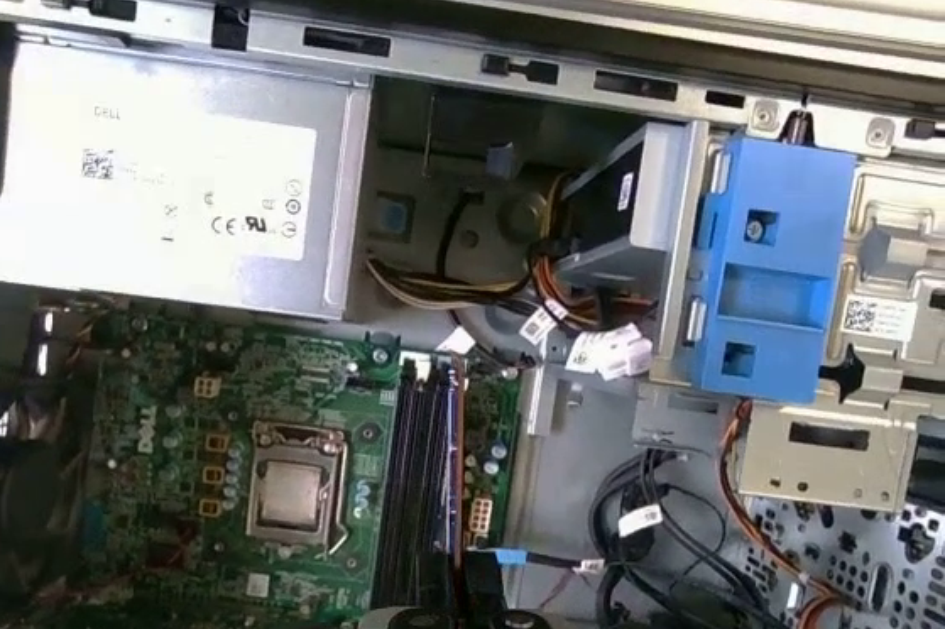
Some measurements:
Query: To push the blue drive bracket out of the shot without it ever being centred, should the camera turn left or right?
Result: Left
Query: Which wording, closer to or farther from, turns 'the CPU socket is ___ the lens than the blue drive bracket' into a correct statement?
Result: Farther from
Query: If this photo were rotated 180 degrees, which would then sit nearer the top edge, the CPU socket or the blue drive bracket?
Result: The CPU socket
Query: Reading this image like a line of Arabic text, which would you reach first, the blue drive bracket or the CPU socket?
Result: The blue drive bracket
Query: Cropping in from just one edge, from which edge, bottom or top, would the CPU socket survive longer than the blue drive bracket?
Result: Top
Query: If someone denied that the blue drive bracket is farther from the camera than the CPU socket, would they be right or wrong?
Result: Right
